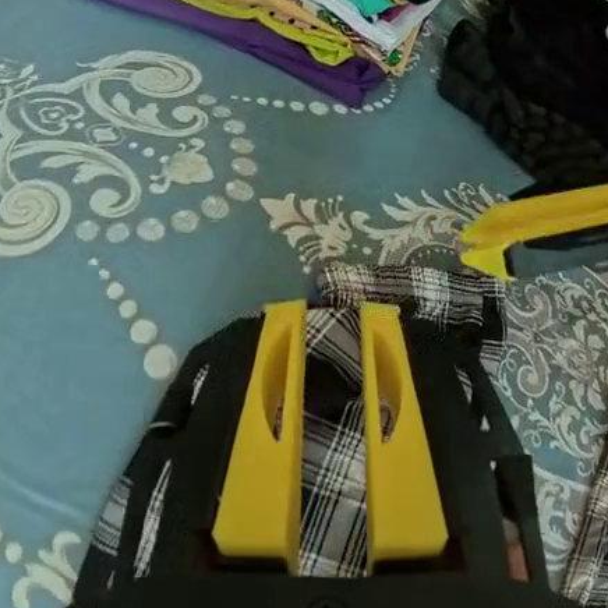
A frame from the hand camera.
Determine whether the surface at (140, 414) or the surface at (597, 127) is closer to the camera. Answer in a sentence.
The surface at (140, 414) sits closer.
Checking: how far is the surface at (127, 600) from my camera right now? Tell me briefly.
Around 0.047 m.
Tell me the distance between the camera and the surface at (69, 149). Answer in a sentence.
The surface at (69, 149) sits about 0.299 m away.
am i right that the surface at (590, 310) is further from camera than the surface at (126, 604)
yes
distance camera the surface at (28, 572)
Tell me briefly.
Approximately 0.181 m.
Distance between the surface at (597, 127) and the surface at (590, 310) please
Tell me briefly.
approx 0.231 m
